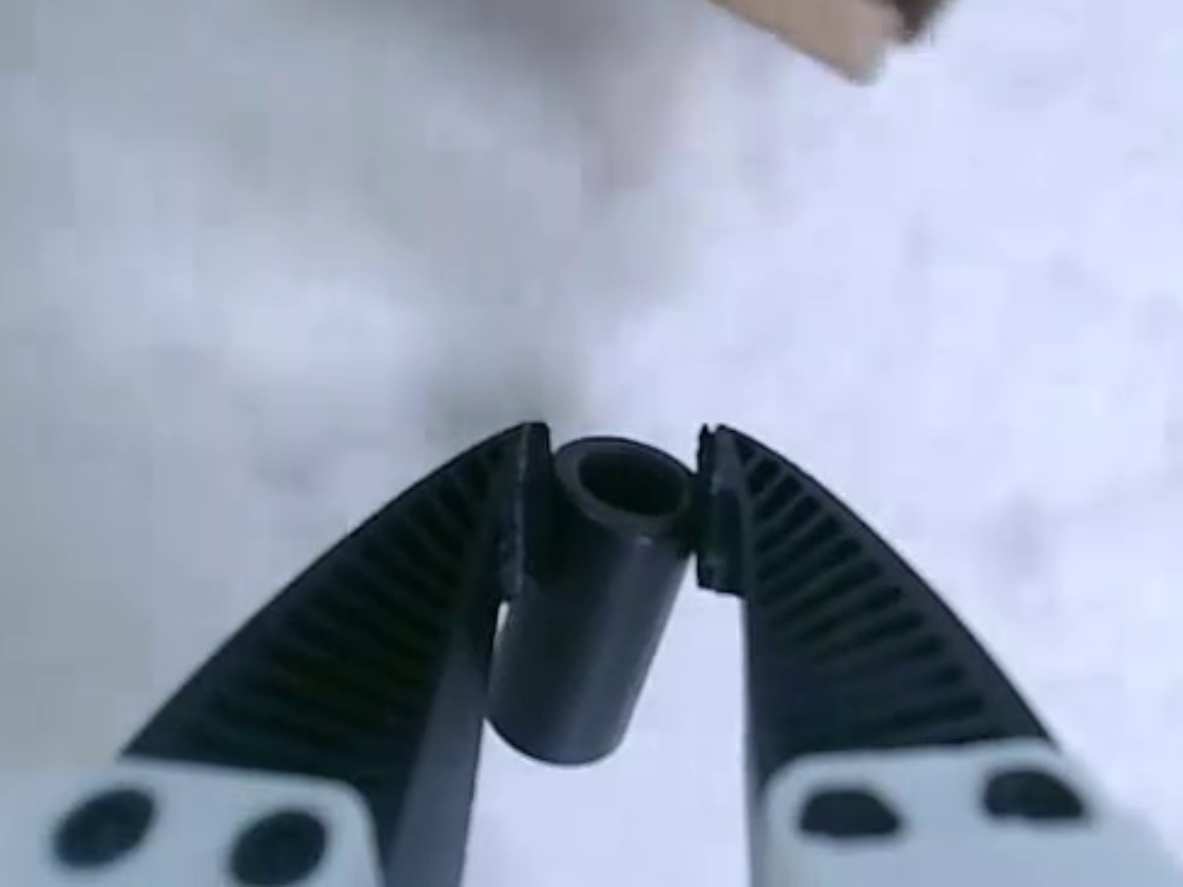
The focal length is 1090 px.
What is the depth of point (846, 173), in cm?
13.4
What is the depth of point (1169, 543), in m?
0.15
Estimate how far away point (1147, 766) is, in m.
0.17
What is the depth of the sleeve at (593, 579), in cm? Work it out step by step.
Actual size: about 4.0 cm
Edges: (566, 764), (615, 439)
Size in pixels = sqrt((615 - 566)^2 + (764 - 439)^2) = 329 px
Depth = focal length * actual size / size in pixels = 1090 * 4.0 / 329 = 13.3 cm
